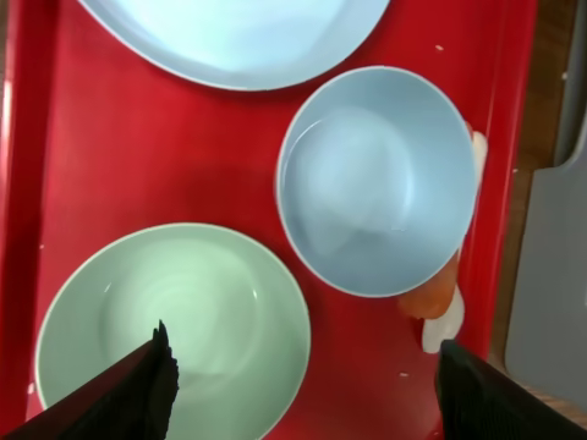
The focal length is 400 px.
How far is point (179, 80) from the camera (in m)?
0.214
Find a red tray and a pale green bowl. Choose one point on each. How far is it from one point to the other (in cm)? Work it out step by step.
Red tray: at (136, 146), depth ≈ 20.9 cm
Pale green bowl: at (187, 274), depth ≈ 22.1 cm
Gap across the image ≈ 7.3 cm
Depth gap = 22.1 - 20.9 = 1.2 cm
Straight-line distance = sqrt(gap across the image^2 + depth gap^2) = sqrt(7.3^2 + 1.2^2) = 7.4 cm
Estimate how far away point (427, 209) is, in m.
0.252
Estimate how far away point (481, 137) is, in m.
0.274
